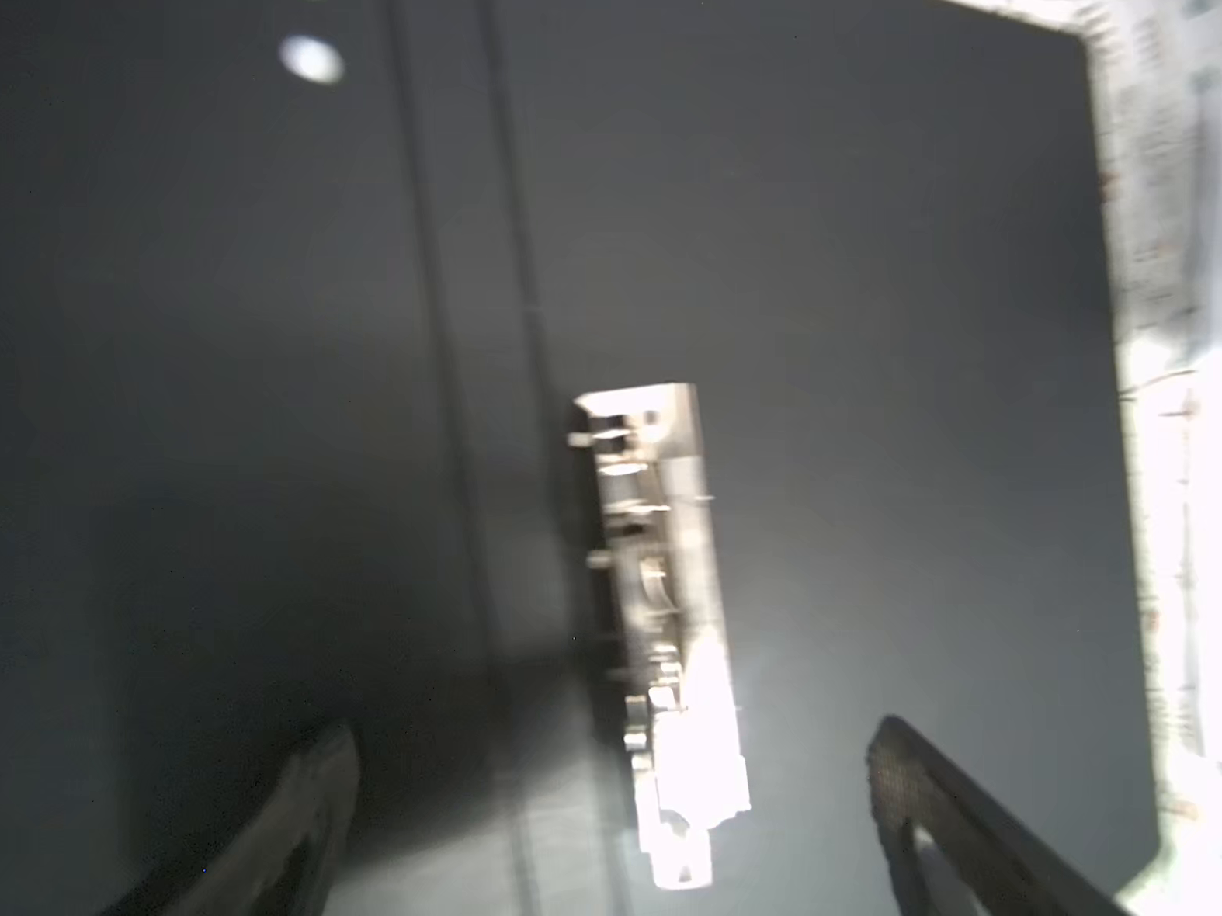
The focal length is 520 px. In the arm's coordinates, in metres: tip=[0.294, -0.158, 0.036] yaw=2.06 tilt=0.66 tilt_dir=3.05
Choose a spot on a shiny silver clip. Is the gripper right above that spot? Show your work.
Shiny silver clip: pixel (681, 736)
Going straight down, the gripper lands at: (565, 704)
Gap right in the image ≈ 0.029 m
Gap up in the image ≈ -0.011 m
Image right, in the arm's axes = (cos(yaw), sin(yaw)) = (cos(2.06), sin(2.06)) = (-0.470, 0.883)
Image up, in the arm's axes = (-sin(yaw), cos(yaw)) = (-0.883, -0.470)
Move = gap right · image right + gap up · image up = 0.029 · (-0.470, 0.883) + (-0.011) · (-0.883, -0.470) = (-0.004, 0.031) m
Target = tip + move = (0.294, -0.158) + (-0.004, 0.031) = (0.290, -0.127) m
Distance to move = √((-0.004)² + 0.031²) = 0.031 m
Lined up (within 0.02 m)? 0.031 ≥ 0.02, so no
